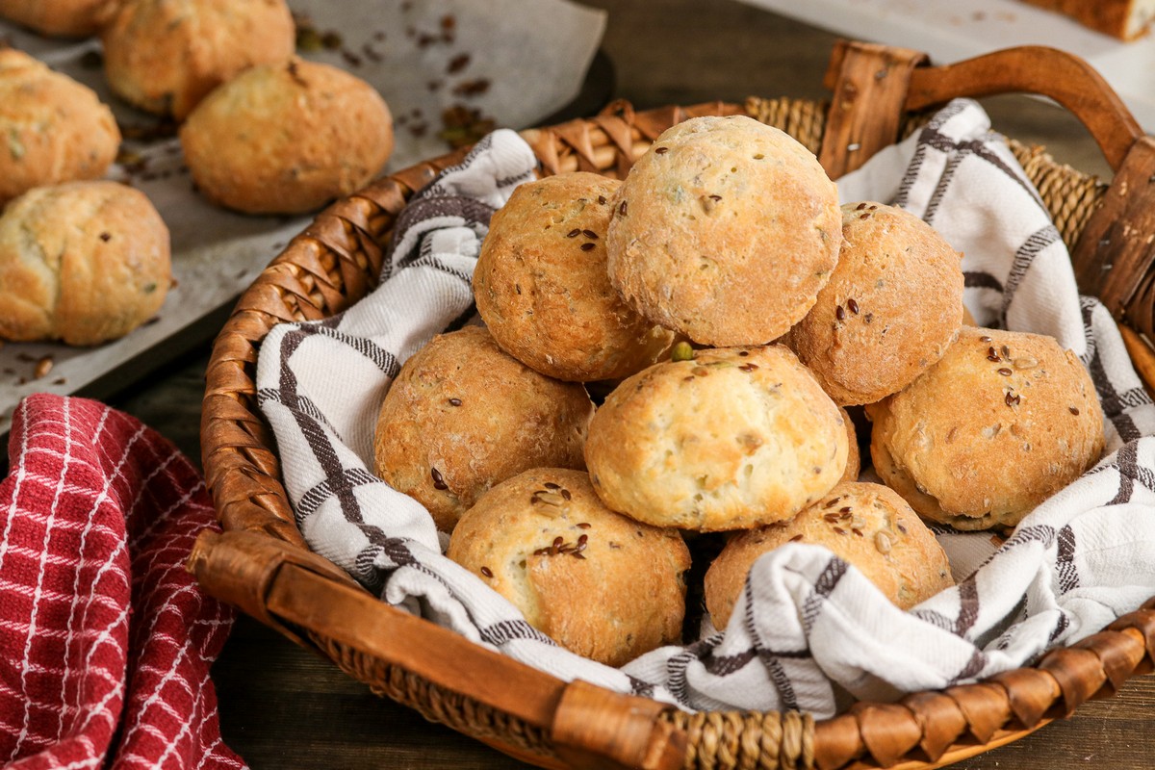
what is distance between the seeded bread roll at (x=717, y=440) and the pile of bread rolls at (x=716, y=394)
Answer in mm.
13 mm
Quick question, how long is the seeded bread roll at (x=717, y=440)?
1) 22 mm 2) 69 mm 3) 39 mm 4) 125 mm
2) 69 mm
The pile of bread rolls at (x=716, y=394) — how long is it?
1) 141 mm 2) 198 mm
2) 198 mm
